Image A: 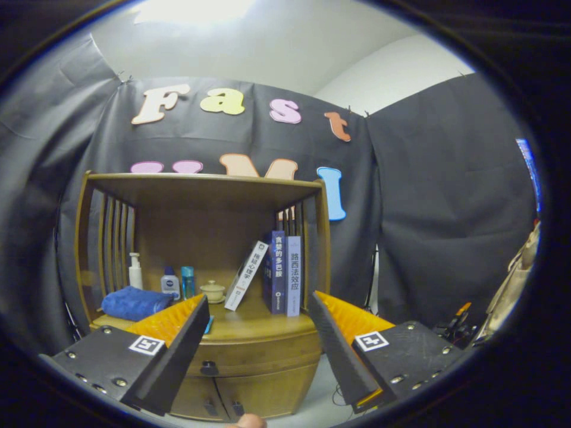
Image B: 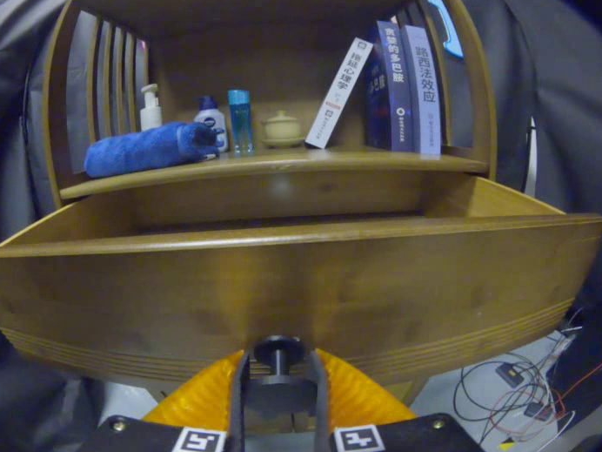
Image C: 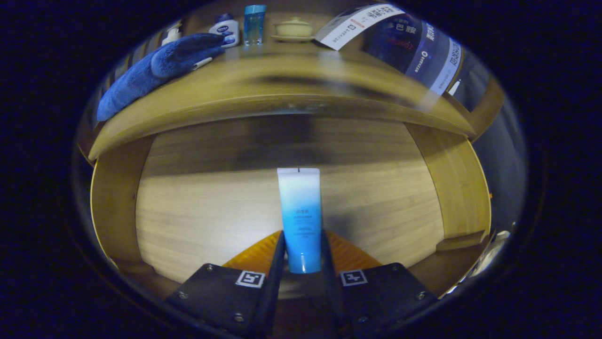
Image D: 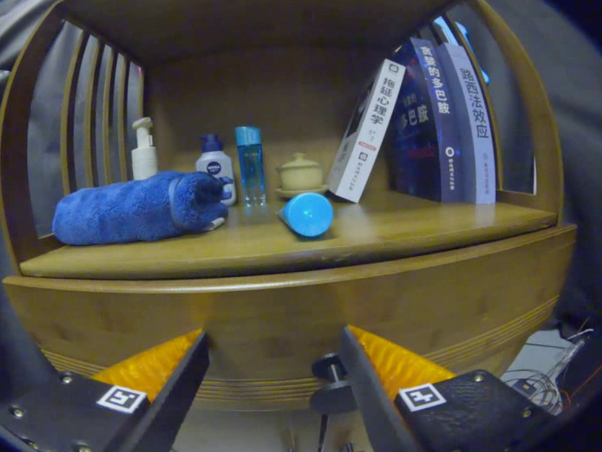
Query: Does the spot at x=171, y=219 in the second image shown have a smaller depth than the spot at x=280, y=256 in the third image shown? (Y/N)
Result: N
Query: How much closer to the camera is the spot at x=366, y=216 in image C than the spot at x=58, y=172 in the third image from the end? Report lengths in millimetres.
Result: 82 mm
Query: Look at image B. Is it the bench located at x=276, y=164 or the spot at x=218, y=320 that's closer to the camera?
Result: the spot at x=218, y=320
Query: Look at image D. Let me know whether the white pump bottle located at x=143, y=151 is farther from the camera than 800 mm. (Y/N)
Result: N
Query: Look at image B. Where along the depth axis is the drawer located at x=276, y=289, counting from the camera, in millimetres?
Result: about 129 mm
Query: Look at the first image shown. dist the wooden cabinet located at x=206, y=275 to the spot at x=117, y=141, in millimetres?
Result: about 810 mm
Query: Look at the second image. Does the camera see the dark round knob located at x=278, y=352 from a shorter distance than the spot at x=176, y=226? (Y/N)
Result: Y
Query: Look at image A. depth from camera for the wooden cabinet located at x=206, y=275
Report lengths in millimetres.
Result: about 618 mm
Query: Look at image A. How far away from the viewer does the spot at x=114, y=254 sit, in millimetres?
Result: about 380 mm
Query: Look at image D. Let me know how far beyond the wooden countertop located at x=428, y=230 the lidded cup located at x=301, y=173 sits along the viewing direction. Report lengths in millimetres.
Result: about 215 mm
